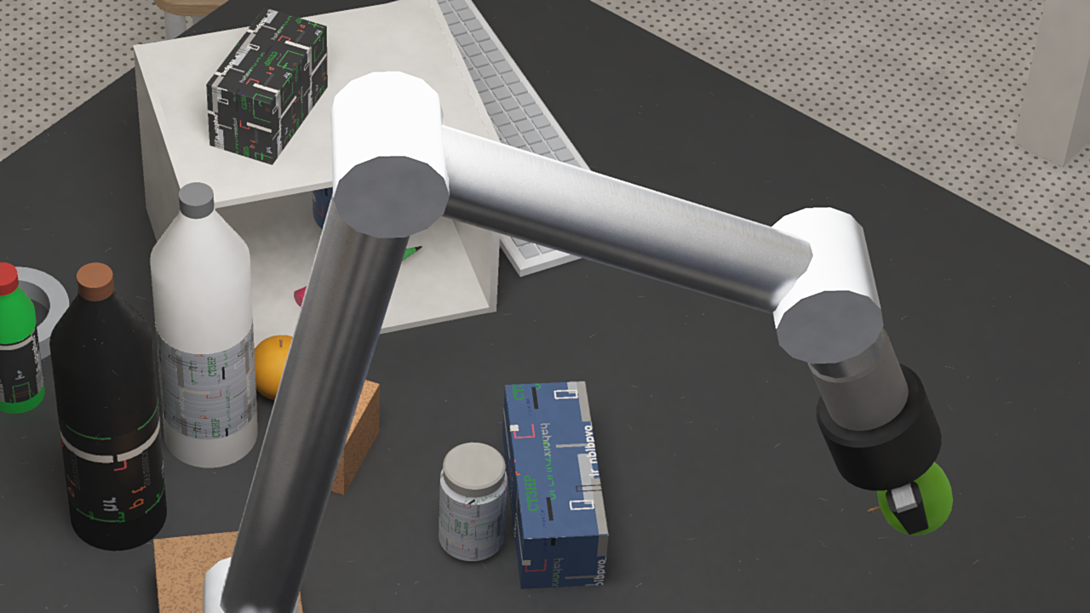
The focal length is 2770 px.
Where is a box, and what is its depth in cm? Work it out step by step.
Position in the image: (554, 485)
Opposite edges: (543, 383), (567, 586)
Size in the image = √((567 - 543)² + (586 - 383)²) = 204 px
Physical size ≈ 19.8 cm
Depth = focal length × physical size / size in the image = 2770 × 19.8 / 204 = 268.9 cm
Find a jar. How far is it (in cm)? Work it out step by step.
Position in the image: (473, 501)
Opposite edges: (439, 500), (505, 503)
Size in the image = √((505 - 439)² + (503 - 500)²) = 66 px
Physical size ≈ 5.9 cm
Depth = focal length × physical size / size in the image = 2770 × 5.9 / 66 = 247.6 cm
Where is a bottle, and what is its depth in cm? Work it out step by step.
Position in the image: (108, 415)
Opposite edges: (57, 412), (157, 401)
Size in the image = √((157 - 57)² + (412 - 401)²) = 101 px
Physical size ≈ 8.6 cm
Depth = focal length × physical size / size in the image = 2770 × 8.6 / 101 = 235.9 cm
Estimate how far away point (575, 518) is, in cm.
247.6
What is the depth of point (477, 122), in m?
2.622
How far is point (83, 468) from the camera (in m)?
2.444
